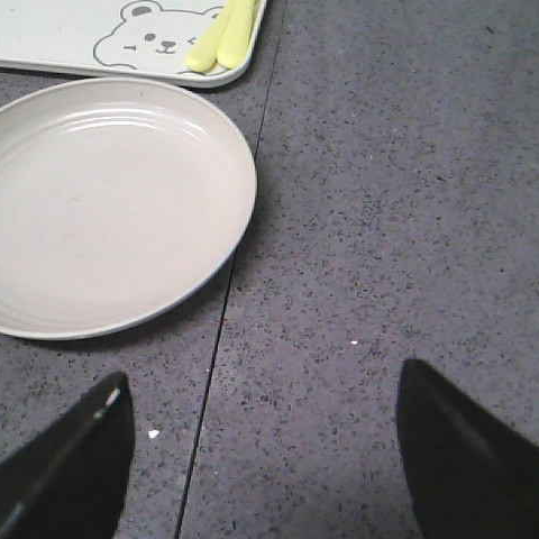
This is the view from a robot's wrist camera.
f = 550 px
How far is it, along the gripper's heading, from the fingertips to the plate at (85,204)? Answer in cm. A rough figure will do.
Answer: 24 cm.
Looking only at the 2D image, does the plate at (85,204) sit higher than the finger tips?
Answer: Yes.
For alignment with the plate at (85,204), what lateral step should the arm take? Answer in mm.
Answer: Left: 116 mm.
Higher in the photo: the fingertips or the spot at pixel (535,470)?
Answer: The fingertips.
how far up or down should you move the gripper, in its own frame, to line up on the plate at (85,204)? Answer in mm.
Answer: Down: 22 mm.
